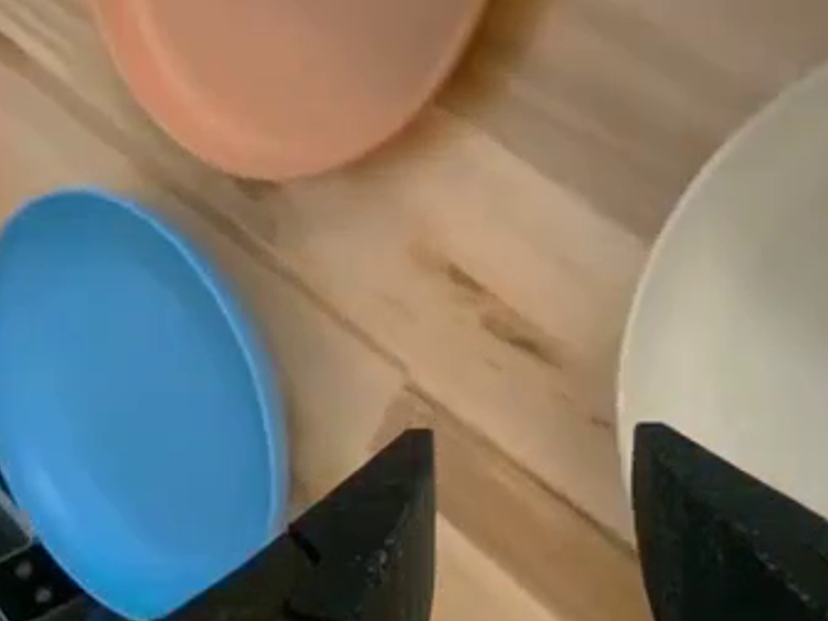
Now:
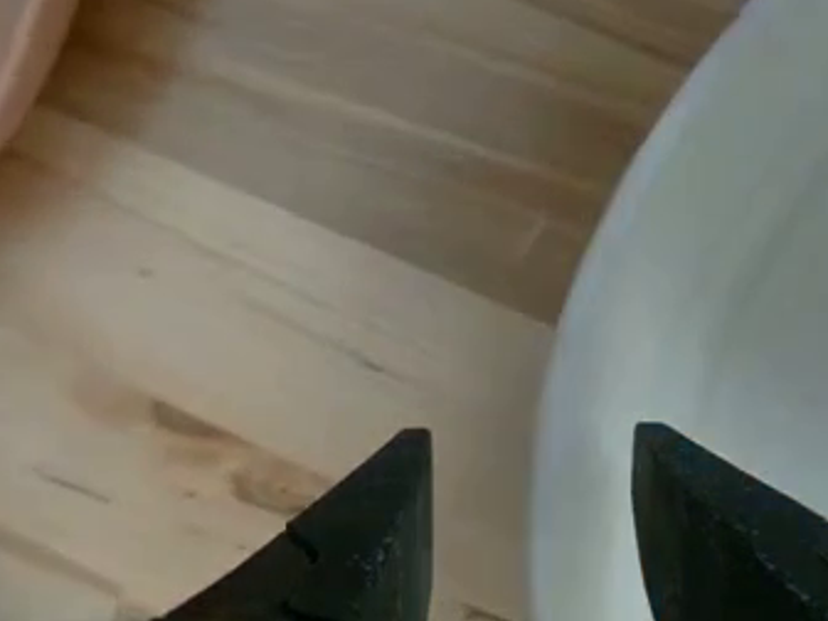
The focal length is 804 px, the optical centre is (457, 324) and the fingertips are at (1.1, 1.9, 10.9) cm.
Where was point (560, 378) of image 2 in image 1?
[644, 298]
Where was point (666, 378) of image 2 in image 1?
[713, 318]
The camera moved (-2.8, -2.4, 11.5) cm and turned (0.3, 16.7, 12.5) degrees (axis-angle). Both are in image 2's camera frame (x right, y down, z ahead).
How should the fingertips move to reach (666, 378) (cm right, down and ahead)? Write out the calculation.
Same point in image 1: (713, 318)
Lens distortion: small
Corrected for the turn = (713, 318) rotated by (-0.3, -16.7, -12.5) degrees = (466, 295)
Parallax in x = 466 - 666 = -200 px
Pixels from centre = 466 - 457 = 9 px
Depth = (focal length × move right - pixels from centre × move ahead) / parallax = (804 × (-2.8) - 9 × 11.5) / (-200) = (-2251.2 - 103.5) / (-200) = -2354.7 / (-200) = 11.8 cm
Right of the camera = (x - centre x) × depth / focal length = (666 - 457) × 11.8 / 804 = 3.1 cm
Down from the camera = (y - centre y) × depth / focal length = (378 - 324) × 11.8 / 804 = 0.8 cm
From the fingertips = (right, down, depth) - fingertips = (3.1, 0.8, 11.8) - (1.1, 1.9, 10.9) = (2.0, -1.1, 0.9) cm
Between the fingers? maybe
